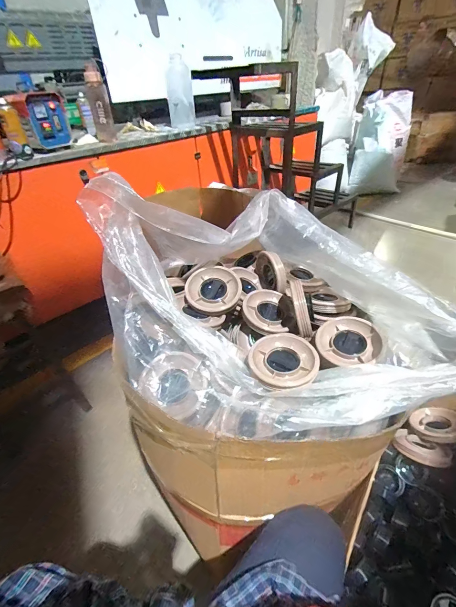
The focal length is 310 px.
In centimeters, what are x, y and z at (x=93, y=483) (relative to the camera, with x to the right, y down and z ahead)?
(-44.5, 59.5, 101.6)

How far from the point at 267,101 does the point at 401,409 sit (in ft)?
7.37

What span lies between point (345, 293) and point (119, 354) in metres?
0.49

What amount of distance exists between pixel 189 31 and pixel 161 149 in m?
0.69

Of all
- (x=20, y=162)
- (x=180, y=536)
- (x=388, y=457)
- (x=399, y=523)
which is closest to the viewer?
(x=399, y=523)

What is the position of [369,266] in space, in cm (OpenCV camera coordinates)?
(27.7, -7.2, 60.3)

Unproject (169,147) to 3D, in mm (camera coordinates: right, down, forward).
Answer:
(-290, -770, 1516)

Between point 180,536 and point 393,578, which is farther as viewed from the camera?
point 180,536

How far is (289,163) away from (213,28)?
0.94m

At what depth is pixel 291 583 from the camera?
0.41 meters

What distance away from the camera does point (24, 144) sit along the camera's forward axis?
1.08 meters

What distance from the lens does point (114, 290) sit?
2.107 ft

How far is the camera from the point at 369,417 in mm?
444

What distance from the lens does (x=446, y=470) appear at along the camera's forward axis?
0.73 m

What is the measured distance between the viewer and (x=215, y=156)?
1714 mm

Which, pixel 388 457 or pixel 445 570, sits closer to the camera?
pixel 445 570

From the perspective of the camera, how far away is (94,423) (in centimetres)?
116.9

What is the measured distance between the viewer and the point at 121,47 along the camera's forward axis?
1.41m

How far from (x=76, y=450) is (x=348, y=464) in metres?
1.05

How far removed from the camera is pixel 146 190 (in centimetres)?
159.3

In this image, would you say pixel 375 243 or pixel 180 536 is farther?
pixel 375 243

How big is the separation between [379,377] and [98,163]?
1.36 m

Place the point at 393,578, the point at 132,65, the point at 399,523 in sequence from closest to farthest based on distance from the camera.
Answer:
the point at 393,578
the point at 399,523
the point at 132,65
